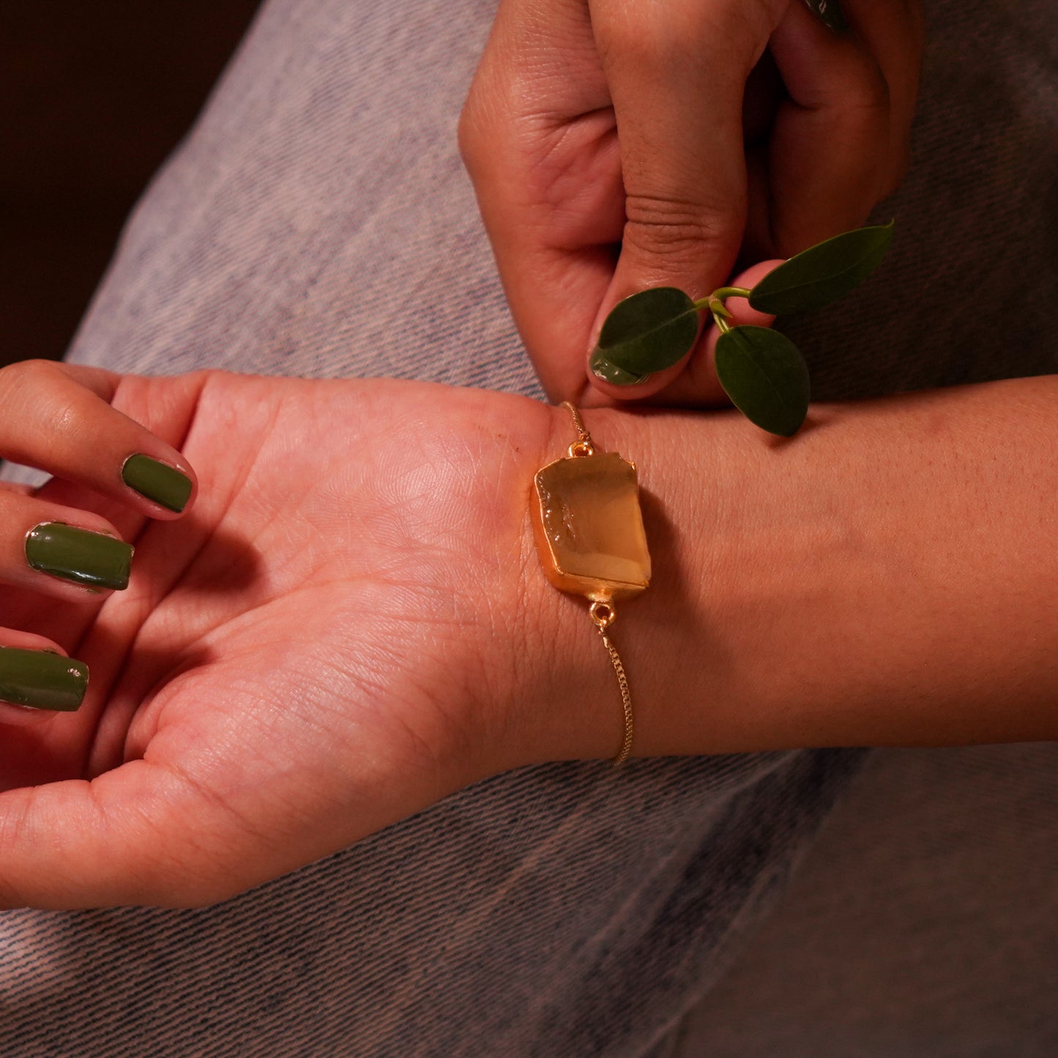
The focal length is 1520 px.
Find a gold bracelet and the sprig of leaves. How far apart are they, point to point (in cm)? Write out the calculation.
Gold bracelet: pixel (594, 537), depth ≈ 23.2 cm
Sprig of leaves: pixel (745, 348), depth ≈ 23.0 cm
Difference in the image plane ≈ 3.7 cm
Depth difference = 23.2 - 23.0 = 0.2 cm
Distance = √(difference in the image plane² + depth difference²) = √(3.7² + 0.2²) = 3.7 cm
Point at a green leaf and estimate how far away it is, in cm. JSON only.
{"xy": [822, 272], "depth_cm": 22.4}
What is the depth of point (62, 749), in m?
0.23
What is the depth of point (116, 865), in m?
0.21
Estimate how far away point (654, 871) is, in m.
0.27
